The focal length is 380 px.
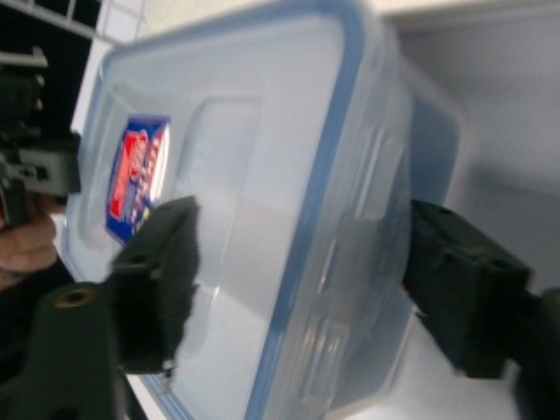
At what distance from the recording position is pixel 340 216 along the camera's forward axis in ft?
0.273

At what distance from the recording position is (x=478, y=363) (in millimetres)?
75

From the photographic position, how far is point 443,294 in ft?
0.266

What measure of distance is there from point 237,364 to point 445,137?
9.5 centimetres

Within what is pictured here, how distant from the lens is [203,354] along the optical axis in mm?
91

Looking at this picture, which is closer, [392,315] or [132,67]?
[392,315]

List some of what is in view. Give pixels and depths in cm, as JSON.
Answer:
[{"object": "lid", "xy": [242, 175], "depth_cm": 10.1}]

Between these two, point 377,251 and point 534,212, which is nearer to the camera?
point 377,251

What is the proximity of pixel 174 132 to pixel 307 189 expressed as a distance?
65 mm

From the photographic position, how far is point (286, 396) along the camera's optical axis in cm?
8.6

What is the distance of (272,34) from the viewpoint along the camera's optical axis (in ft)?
0.328

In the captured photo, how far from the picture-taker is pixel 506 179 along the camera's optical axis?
0.383 ft

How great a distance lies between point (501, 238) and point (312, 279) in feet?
0.222

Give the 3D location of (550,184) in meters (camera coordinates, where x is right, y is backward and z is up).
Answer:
(0.075, -0.109, 0.007)

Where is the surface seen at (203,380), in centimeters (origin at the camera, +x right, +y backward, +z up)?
(-1.9, -9.5, -4.3)

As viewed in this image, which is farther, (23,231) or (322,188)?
(23,231)

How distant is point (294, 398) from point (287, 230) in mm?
38

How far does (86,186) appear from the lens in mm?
198
